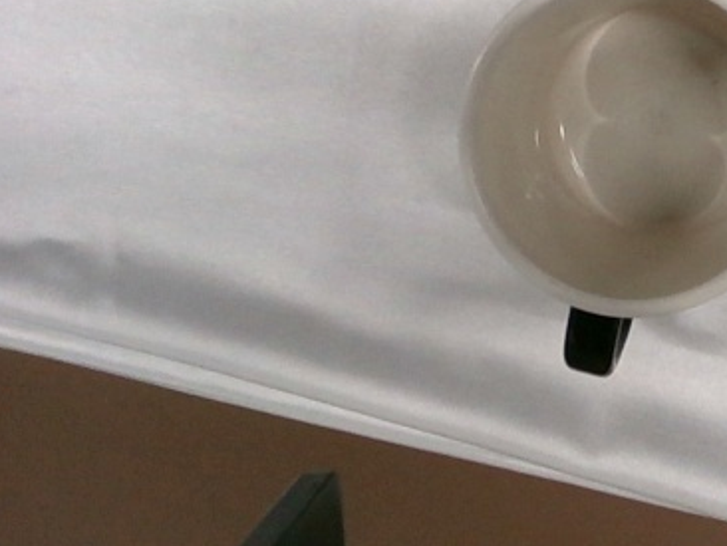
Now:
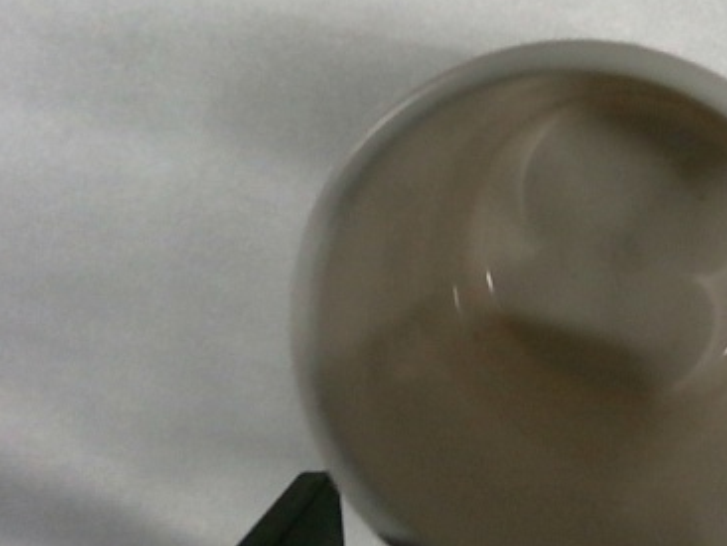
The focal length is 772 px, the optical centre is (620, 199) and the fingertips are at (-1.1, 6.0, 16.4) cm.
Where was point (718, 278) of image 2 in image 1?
[726, 137]
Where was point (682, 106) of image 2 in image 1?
[697, 9]
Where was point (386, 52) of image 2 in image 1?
out of view
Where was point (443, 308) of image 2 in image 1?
[545, 161]
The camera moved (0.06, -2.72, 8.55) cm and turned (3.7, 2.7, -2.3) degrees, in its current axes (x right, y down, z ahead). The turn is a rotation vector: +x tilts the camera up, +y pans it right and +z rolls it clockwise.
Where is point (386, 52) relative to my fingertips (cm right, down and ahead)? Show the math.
Same point in image 1: out of view, so can't triangulate
Depth by eye ~ 20.6 cm
Right of the camera = (x - centre x) * depth / focal length = (386 - 620) * 20.6 / 772 = -6.2 cm
Down from the camera = (y - centre y) * depth / focal length = (52 - 199) * 20.6 / 772 = -3.9 cm
From the fingertips = (right, down, depth) - fingertips = (-6.2, -3.9, 20.6) - (-1.1, 6.0, 16.4) = (-5.1, -9.9, 4.2) cm
Between the fingers? no
